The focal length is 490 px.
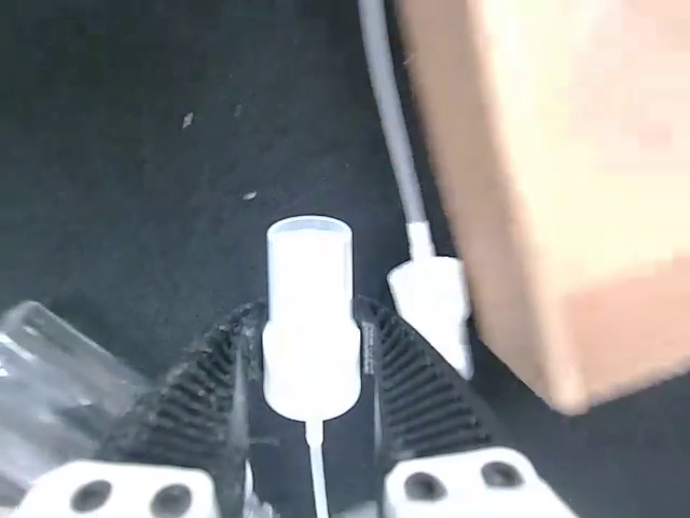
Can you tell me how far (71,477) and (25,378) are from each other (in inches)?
4.23

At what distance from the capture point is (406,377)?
10.5 cm

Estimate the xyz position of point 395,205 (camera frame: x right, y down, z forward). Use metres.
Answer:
(0.020, -0.018, 0.175)

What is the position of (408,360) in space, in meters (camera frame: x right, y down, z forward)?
(0.016, 0.024, 0.110)

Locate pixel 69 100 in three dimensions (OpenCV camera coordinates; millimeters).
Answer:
(-84, -48, 153)

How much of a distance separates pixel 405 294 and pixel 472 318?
0.123 feet

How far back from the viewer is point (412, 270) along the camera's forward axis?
0.560 feet

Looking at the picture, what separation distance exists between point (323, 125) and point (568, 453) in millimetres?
173

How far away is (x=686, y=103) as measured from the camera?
7.10 inches

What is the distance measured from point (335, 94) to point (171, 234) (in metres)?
0.073

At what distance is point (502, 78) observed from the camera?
4.53 inches

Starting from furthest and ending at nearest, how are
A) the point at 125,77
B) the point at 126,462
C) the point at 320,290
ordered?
the point at 125,77 > the point at 320,290 > the point at 126,462

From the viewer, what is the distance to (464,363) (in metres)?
0.178

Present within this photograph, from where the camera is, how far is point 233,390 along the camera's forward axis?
101 millimetres

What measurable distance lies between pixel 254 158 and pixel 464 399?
4.15 inches

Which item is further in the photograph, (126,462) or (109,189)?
(109,189)

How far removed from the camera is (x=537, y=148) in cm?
17.6

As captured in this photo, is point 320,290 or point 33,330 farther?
point 33,330

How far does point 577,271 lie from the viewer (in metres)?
0.186

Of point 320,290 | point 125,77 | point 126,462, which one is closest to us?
point 126,462

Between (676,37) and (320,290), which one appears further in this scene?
(676,37)

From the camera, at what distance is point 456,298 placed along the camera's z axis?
17.0cm

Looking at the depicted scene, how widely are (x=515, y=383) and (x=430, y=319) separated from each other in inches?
2.30
